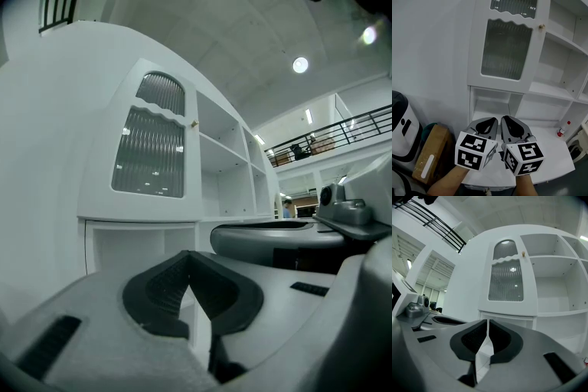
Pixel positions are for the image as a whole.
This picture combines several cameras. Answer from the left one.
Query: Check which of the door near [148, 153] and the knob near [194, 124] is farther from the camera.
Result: knob
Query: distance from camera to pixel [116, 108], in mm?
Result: 214
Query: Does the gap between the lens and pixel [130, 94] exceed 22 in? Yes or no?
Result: No.
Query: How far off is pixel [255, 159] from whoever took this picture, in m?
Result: 0.878
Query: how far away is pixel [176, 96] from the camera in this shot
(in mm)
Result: 353
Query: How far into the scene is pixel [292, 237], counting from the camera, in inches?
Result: 2.1
